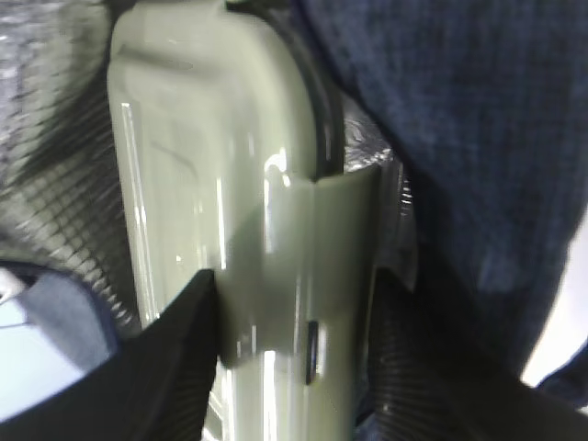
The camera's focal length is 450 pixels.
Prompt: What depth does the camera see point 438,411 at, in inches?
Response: Somewhere near 2.5 inches.

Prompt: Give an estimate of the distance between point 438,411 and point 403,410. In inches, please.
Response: Close to 0.8 inches.

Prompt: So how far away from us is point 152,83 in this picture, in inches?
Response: Close to 4.4 inches.

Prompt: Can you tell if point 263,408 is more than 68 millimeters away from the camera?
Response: Yes.

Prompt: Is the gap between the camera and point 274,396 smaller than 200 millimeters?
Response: Yes.

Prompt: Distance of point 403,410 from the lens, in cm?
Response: Point 403,410 sits about 8.2 centimeters away.

